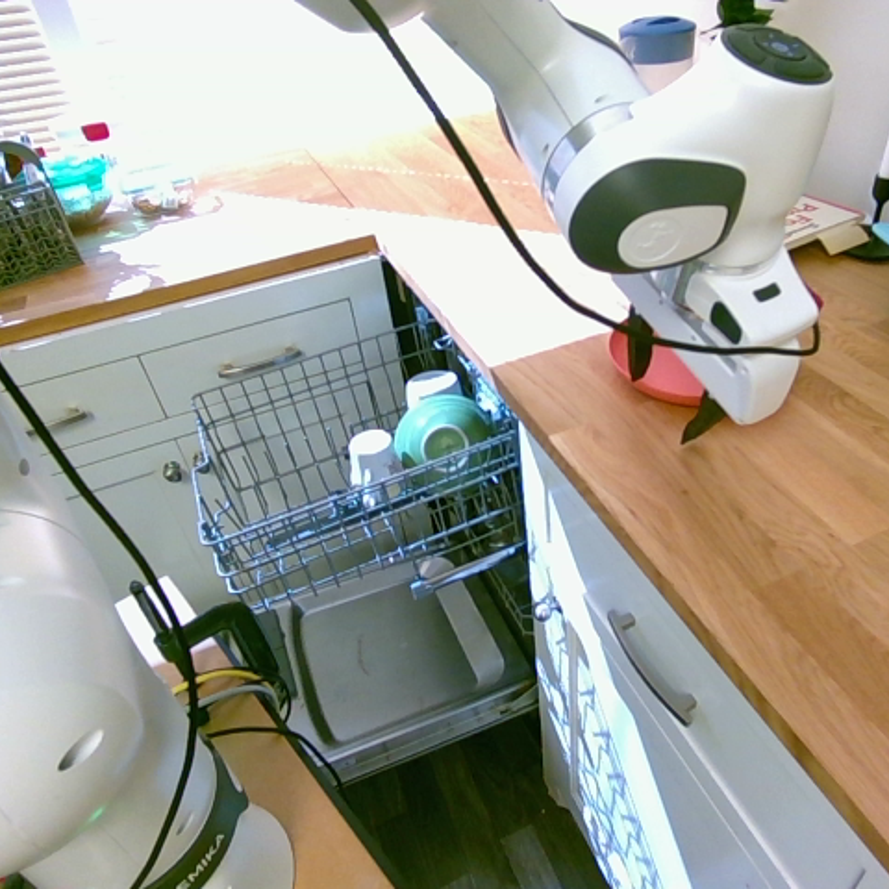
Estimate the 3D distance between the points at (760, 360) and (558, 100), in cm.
22.6
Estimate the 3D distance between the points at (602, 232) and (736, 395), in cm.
19.8
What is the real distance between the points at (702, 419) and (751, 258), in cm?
17.1
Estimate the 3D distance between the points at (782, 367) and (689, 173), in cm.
17.8
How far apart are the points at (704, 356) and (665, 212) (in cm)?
18.1
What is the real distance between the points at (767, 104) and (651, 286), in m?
0.212
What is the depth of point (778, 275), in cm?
51.4
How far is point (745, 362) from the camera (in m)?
0.520
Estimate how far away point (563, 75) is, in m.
0.462
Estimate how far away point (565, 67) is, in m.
0.463
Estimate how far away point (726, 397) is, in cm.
57.0
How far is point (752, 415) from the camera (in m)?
0.551
